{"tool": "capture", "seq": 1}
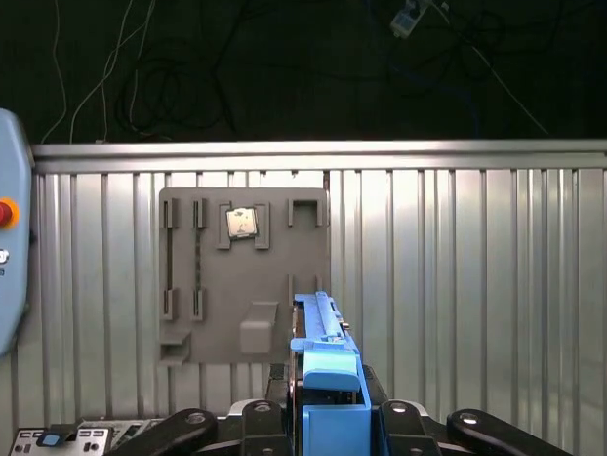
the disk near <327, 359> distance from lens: 125 mm
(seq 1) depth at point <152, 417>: 481 mm
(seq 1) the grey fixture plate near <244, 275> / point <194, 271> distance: 61 mm
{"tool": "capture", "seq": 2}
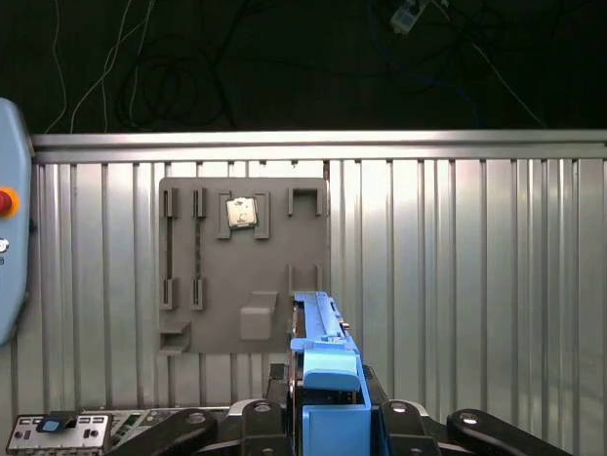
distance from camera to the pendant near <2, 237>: 444 mm
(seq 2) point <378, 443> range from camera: 109 mm
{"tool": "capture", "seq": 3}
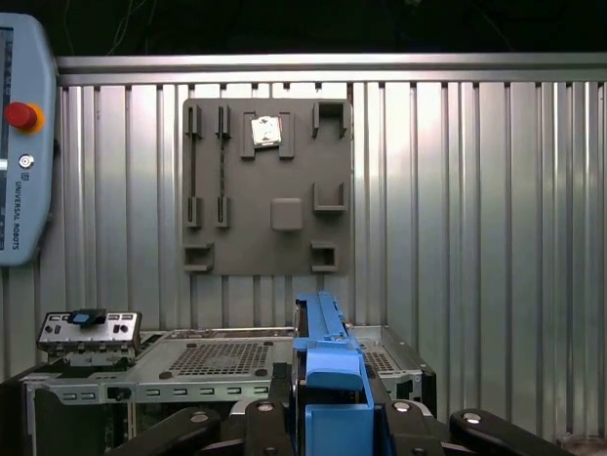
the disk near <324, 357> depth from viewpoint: 127 mm
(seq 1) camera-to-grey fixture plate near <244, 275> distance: 475 mm
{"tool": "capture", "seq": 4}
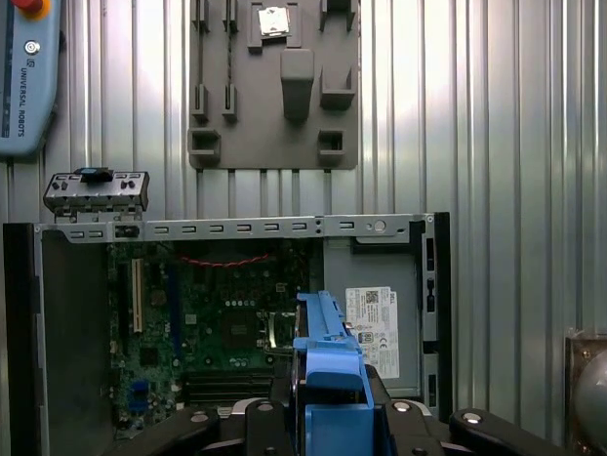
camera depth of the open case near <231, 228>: 308 mm
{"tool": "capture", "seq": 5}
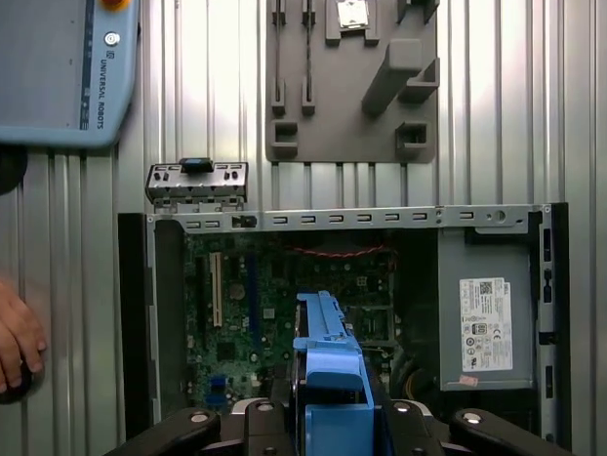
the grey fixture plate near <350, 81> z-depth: 473 mm
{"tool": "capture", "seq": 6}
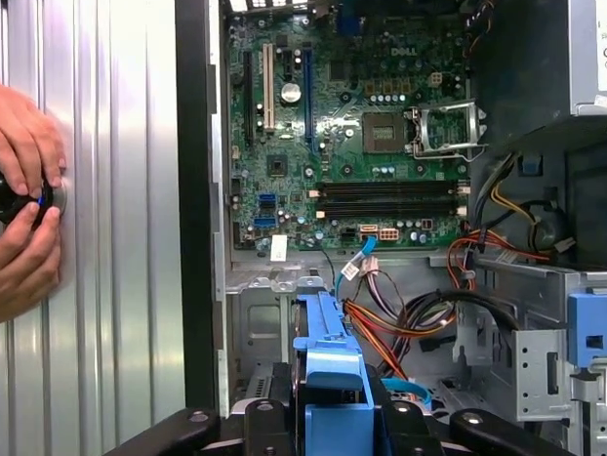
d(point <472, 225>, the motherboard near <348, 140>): 154 mm
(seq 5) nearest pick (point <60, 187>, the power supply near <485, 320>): The power supply near <485, 320>
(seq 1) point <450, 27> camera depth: 1338 mm
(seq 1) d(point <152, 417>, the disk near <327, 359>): 453 mm
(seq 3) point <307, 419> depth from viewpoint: 113 mm
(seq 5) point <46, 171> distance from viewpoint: 474 mm
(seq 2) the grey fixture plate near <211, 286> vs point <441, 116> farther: Point <441, 116>
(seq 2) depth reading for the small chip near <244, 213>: 465 mm
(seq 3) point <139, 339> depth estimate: 359 mm
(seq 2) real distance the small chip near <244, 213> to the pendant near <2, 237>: 284 mm
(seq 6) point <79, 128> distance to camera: 419 mm
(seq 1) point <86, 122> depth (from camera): 1321 mm
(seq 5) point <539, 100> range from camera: 487 mm
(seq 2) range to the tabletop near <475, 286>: 493 mm
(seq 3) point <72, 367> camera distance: 350 mm
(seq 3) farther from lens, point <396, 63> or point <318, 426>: Point <396, 63>
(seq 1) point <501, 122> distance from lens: 1351 mm
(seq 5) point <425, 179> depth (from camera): 483 mm
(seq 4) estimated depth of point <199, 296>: 462 mm
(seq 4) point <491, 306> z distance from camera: 487 mm
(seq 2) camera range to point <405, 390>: 489 mm
